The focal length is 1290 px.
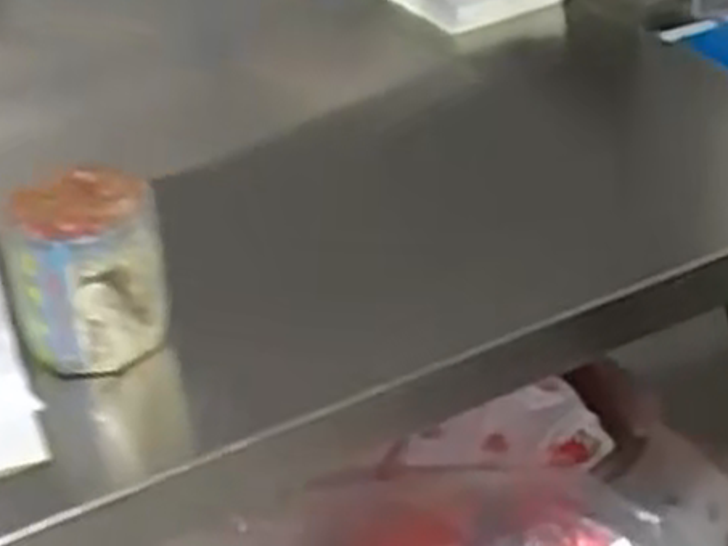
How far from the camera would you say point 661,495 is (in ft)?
4.176

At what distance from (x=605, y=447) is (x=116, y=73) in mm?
611

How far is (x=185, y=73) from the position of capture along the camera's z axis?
1.281 m

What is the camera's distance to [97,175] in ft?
2.366

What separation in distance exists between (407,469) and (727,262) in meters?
0.470

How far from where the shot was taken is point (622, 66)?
1.052 m

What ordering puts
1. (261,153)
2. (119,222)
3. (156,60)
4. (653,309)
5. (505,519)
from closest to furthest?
(119,222) < (653,309) < (261,153) < (505,519) < (156,60)

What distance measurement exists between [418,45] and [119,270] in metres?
0.559

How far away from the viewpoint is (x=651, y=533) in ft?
3.769

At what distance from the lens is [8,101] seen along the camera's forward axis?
101.9cm

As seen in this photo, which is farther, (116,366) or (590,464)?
(590,464)

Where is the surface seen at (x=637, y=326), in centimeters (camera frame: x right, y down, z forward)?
(16.5, 3.2, 79.0)

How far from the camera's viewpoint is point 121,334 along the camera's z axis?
0.716 metres

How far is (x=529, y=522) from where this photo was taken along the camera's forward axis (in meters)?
1.154

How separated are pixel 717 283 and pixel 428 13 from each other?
407 millimetres

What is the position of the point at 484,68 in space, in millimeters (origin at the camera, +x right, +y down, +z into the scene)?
(95, -162, 1016)

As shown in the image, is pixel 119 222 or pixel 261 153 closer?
pixel 119 222

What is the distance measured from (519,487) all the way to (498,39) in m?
0.409

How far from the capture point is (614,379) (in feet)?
4.274

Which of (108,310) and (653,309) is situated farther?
(653,309)

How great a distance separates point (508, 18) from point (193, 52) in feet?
1.129

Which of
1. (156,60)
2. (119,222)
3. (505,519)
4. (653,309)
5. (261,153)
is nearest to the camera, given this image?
(119,222)

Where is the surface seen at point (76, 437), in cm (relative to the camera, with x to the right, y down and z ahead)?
(-16.2, 9.3, 72.3)
